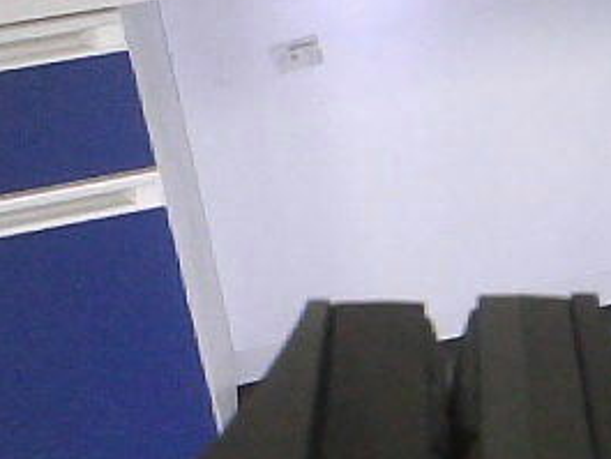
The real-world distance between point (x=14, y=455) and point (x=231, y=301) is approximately 43 cm.
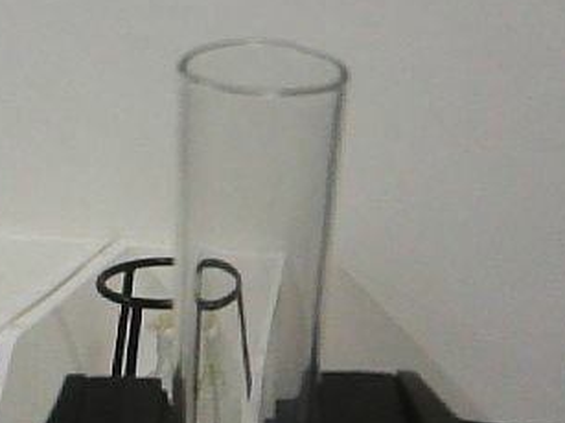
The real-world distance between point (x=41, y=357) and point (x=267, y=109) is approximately 44 cm.
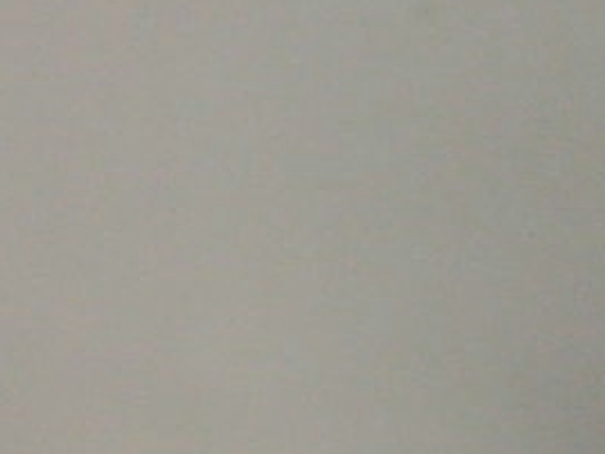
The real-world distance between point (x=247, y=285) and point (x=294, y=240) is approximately 5 cm.
